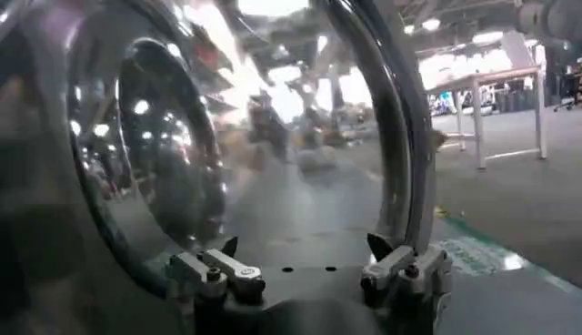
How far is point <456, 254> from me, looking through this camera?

112.2 cm.

